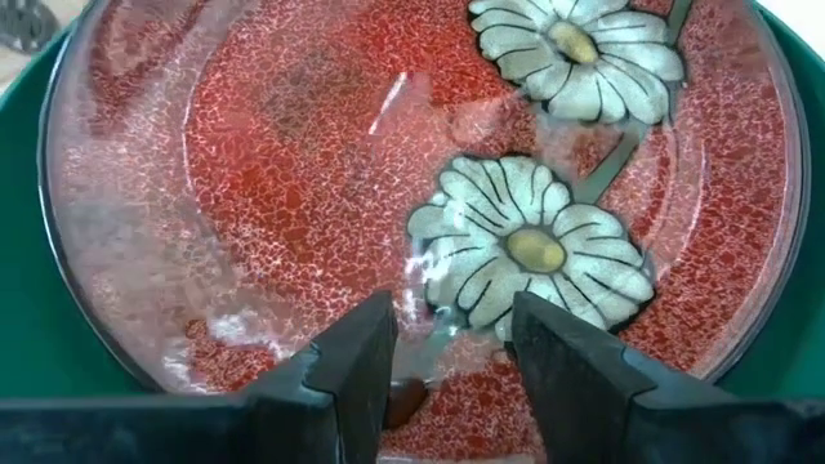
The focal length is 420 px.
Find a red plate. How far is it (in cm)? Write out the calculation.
Position in the image: (288, 174)
Opposite edges: (52, 230), (799, 230)
Size in pixels = 799 - 52 = 747 px
Physical size ≈ 22.2 cm
Distance from the camera = focal length * physical size / size in pixels = 420 * 22.2 / 747 = 12.5 cm
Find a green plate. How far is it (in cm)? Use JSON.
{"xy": [56, 360], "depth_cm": 11.3}
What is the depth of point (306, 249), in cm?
12.9
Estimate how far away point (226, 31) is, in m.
0.151
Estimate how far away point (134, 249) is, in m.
0.125
